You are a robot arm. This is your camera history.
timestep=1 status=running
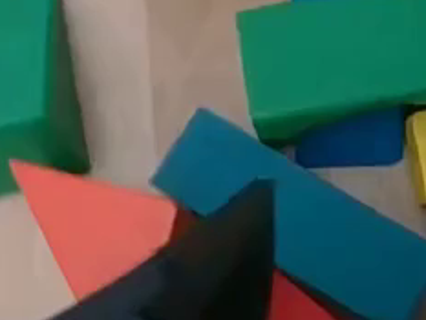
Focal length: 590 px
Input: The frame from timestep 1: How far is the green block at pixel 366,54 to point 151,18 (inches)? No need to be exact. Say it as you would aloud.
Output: Three inches
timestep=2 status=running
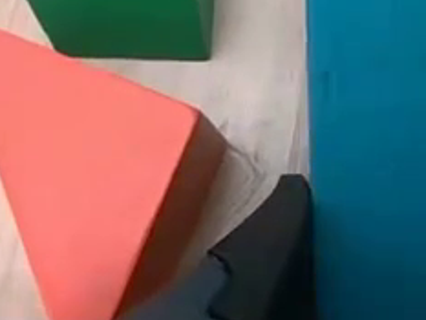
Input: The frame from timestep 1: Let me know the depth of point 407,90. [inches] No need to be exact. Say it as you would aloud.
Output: Five inches
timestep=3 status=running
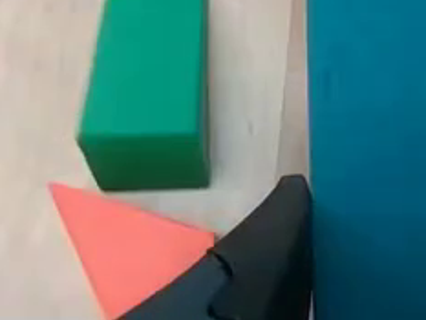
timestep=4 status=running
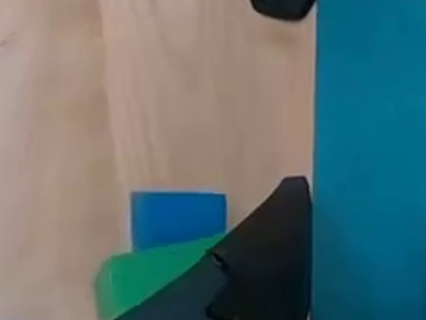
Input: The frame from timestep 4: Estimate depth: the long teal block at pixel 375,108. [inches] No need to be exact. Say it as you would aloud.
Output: Four inches
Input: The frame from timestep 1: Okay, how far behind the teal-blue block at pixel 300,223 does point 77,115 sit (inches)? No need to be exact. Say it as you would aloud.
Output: One inch
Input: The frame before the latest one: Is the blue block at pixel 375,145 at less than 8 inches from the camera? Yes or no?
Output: Yes
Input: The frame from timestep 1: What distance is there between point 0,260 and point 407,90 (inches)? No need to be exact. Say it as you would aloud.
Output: Five inches
